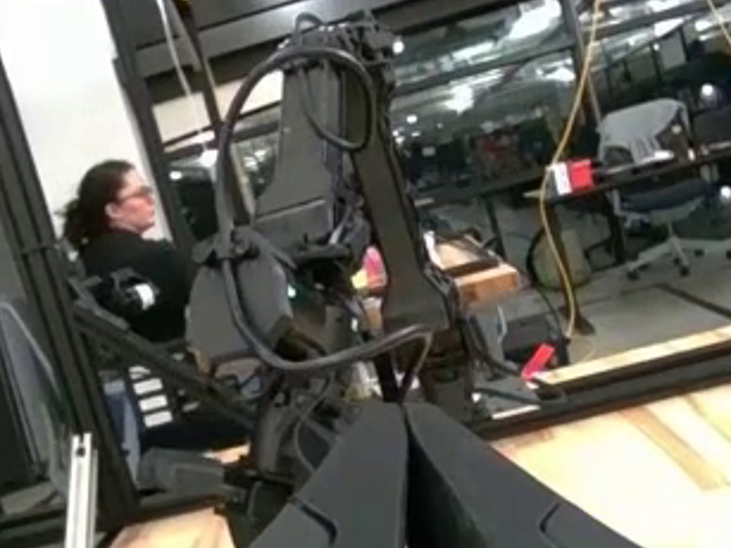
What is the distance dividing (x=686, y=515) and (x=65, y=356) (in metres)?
0.566

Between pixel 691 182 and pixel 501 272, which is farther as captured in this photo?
pixel 691 182

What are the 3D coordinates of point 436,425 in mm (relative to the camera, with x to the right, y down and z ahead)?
(9, 19, 97)

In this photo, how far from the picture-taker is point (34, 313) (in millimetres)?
751

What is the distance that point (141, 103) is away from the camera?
3.169 m

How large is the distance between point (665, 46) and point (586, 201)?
0.802 m

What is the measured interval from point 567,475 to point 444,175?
10.551 feet

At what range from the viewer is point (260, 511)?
0.449 meters

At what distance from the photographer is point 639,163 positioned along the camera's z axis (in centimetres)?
362.6

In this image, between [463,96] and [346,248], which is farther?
[463,96]

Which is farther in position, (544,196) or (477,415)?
(544,196)

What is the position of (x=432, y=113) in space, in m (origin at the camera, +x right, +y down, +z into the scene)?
(0.315, -0.760, 3.760)

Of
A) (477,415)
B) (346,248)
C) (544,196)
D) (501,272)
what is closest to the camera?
(346,248)

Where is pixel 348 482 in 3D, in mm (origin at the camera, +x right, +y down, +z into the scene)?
(-2, 21, 78)

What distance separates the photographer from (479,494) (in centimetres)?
7.7

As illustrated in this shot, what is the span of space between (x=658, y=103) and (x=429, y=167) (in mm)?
1084

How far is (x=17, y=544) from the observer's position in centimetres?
79.7

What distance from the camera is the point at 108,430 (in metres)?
0.761

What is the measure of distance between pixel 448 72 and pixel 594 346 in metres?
1.452

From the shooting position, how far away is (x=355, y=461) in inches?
3.32

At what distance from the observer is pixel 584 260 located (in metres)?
3.840

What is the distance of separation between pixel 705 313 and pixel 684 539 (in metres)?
3.201

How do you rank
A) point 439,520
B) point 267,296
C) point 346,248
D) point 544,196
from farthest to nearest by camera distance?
point 544,196 > point 346,248 > point 267,296 > point 439,520
